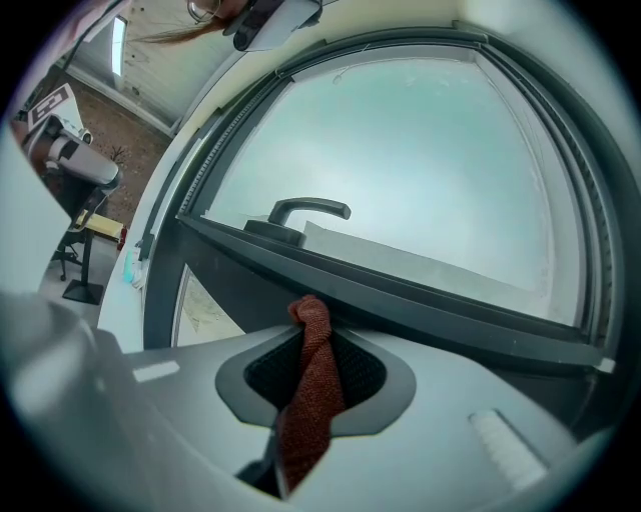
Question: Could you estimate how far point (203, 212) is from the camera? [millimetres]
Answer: Its depth is about 417 mm.

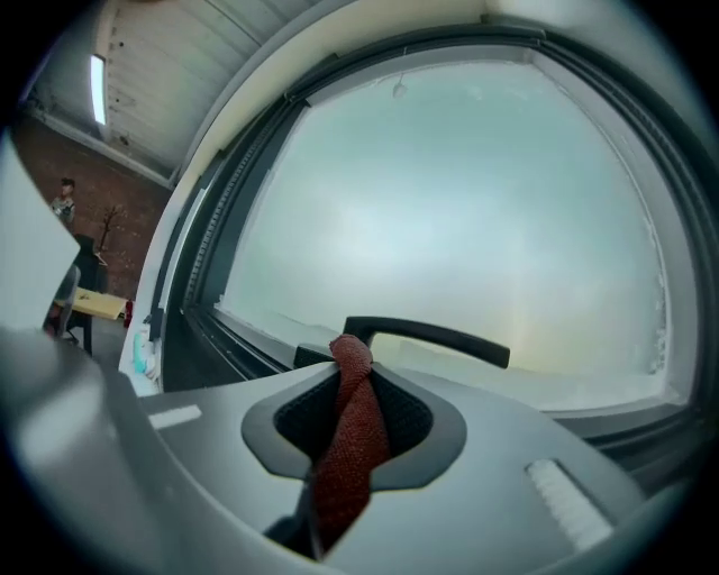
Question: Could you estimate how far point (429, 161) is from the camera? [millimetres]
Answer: Its depth is about 186 mm.

